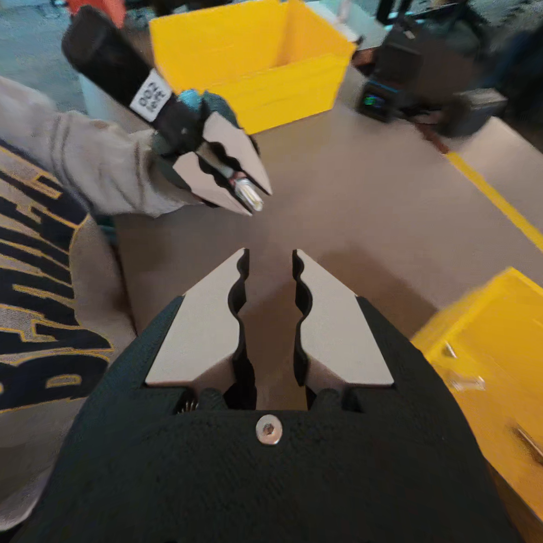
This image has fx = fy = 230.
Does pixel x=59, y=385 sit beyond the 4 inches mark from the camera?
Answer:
yes
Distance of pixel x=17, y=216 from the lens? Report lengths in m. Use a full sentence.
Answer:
The camera sees pixel x=17, y=216 at a depth of 0.208 meters.
